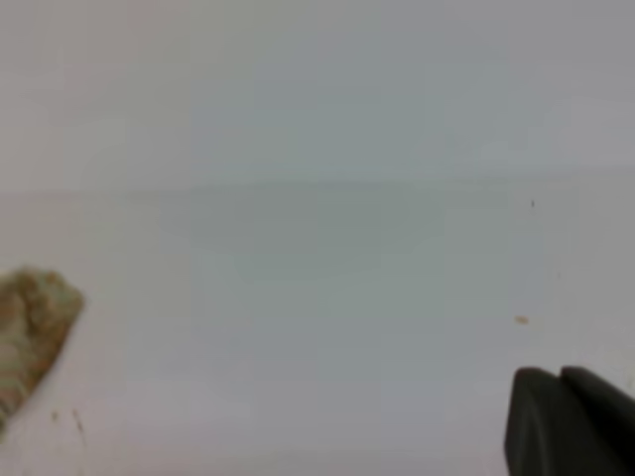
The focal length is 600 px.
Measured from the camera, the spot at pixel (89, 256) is 491 millimetres away.
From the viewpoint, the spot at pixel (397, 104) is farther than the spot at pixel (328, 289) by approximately 106 millimetres.
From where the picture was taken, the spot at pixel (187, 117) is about 558 millimetres away.
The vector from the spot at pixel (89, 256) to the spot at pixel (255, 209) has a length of 149 millimetres.
